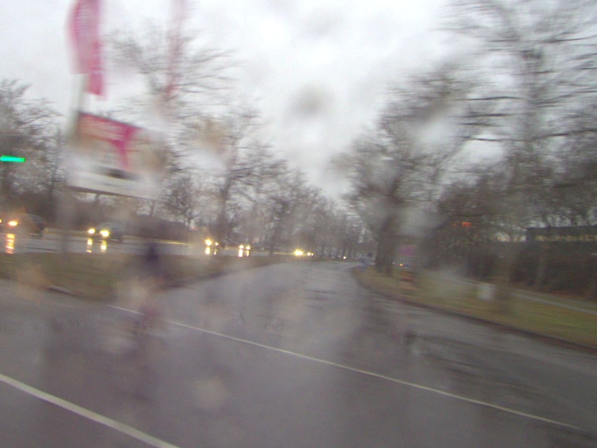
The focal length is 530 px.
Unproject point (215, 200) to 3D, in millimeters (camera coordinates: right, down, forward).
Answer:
(-6086, -1646, 37783)

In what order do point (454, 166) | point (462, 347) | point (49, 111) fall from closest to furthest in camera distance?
1. point (462, 347)
2. point (454, 166)
3. point (49, 111)

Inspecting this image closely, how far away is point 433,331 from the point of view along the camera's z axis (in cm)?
1413

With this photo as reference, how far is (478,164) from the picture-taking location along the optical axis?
3685cm

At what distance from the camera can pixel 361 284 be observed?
36.2 meters

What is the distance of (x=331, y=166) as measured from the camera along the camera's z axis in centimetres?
5250

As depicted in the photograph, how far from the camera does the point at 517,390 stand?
8231 mm

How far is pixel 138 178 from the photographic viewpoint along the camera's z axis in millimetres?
16591

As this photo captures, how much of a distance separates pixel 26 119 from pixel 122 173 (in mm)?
29538

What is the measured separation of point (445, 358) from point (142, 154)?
36.1 ft

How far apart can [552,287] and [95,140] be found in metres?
57.1

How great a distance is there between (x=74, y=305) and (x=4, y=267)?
4728 millimetres

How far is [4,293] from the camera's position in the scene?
949 cm

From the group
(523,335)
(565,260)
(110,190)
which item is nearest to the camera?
(110,190)

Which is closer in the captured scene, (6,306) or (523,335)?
(6,306)

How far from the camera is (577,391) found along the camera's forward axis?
8.46 metres

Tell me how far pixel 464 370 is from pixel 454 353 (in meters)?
1.85

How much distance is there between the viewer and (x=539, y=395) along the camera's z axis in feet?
25.9

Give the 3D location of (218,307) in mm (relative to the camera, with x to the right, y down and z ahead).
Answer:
(-1909, 1897, 12247)

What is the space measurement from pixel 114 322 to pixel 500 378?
6273mm

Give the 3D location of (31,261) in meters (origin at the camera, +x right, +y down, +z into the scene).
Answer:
(-8.06, 1.09, 14.84)

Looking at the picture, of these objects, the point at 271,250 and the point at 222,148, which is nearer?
the point at 222,148

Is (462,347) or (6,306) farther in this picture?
(462,347)
